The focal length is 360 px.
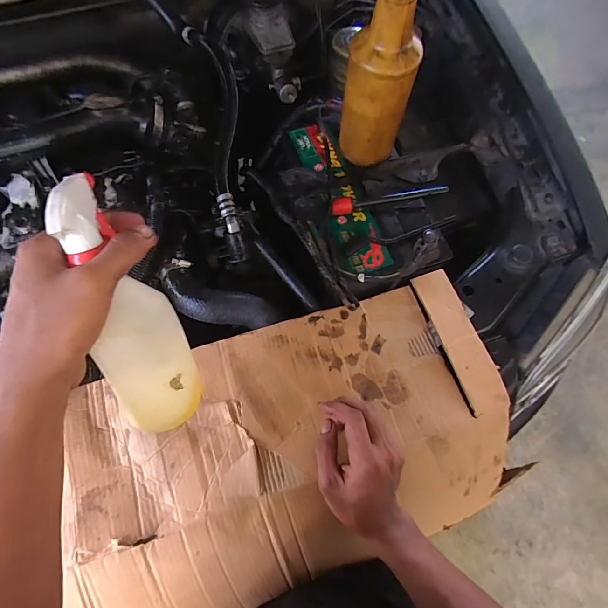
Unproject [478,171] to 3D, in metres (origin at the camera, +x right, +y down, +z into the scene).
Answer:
(0.306, -0.232, 0.631)

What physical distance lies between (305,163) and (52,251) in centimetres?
40.7

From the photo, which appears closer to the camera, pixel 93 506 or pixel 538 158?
pixel 93 506

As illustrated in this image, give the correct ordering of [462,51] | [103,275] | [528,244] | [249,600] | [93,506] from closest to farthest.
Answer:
[103,275], [93,506], [249,600], [528,244], [462,51]

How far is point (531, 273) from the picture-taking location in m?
0.512

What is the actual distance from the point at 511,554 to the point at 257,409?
5.182ft

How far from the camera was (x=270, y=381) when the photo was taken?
1.496ft

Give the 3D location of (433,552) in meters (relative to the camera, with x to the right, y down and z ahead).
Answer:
(0.138, 0.265, 0.383)

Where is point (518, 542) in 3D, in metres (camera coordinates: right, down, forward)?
(0.860, 0.957, 1.446)

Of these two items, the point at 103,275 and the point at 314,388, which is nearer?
the point at 103,275

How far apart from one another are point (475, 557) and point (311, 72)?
172.0cm

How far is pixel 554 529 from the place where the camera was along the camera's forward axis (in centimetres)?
148.1

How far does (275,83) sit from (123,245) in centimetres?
58.5

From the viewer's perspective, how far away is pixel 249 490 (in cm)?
41.4

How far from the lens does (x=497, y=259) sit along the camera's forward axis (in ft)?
1.728

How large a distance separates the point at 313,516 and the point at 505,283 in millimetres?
406

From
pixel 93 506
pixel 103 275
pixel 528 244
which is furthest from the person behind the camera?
pixel 528 244

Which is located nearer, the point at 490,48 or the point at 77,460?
the point at 77,460

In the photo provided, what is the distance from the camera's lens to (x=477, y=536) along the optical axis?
4.632ft

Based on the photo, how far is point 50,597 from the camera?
25.0 centimetres

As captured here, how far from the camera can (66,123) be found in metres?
0.585

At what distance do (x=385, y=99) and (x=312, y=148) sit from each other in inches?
6.10

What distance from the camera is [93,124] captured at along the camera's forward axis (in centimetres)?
60.6
